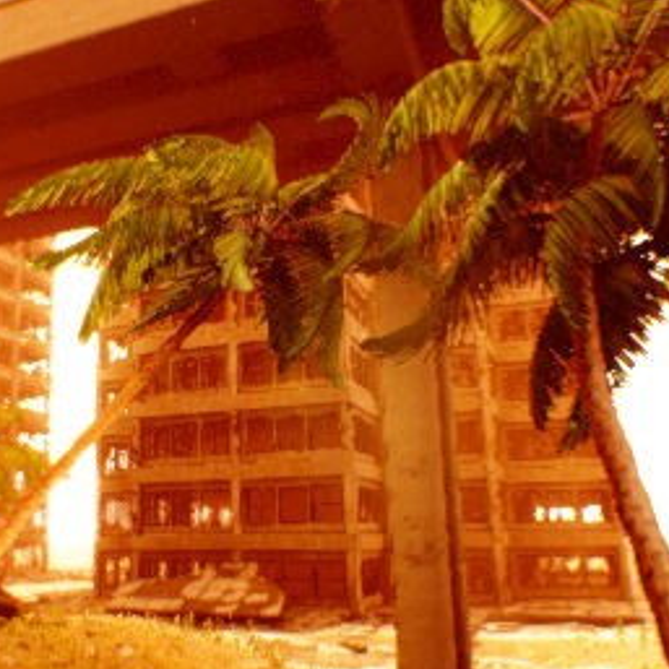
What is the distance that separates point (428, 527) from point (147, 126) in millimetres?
14898

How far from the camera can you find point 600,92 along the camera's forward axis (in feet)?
40.6

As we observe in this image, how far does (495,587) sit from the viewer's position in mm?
36766

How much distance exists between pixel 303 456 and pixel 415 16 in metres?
18.7

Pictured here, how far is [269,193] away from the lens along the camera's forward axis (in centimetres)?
1315

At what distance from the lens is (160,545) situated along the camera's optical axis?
3574 centimetres

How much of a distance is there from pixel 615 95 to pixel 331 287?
481 cm

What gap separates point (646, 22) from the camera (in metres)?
11.6

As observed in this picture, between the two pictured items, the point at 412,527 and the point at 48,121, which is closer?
the point at 412,527

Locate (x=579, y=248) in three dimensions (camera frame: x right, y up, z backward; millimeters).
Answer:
(3022, 1074, -11451)

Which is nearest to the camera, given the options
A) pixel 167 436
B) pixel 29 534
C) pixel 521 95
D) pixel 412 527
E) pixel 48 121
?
pixel 521 95

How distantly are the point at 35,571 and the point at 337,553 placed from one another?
36.1 metres

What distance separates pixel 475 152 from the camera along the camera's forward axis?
12151 mm

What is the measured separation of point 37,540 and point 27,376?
41.8ft

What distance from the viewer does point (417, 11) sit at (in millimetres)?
22534

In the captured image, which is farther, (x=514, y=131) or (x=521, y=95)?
(x=514, y=131)

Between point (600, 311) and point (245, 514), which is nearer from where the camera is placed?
point (600, 311)

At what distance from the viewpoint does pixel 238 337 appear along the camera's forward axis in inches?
1454

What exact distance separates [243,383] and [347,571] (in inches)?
359

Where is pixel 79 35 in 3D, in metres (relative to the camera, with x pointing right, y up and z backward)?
(-6.69, 7.74, -21.09)

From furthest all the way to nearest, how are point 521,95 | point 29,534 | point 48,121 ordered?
point 29,534
point 48,121
point 521,95

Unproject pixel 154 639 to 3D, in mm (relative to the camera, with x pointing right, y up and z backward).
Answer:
(-4863, -8167, -21471)

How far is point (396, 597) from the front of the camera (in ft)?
64.5
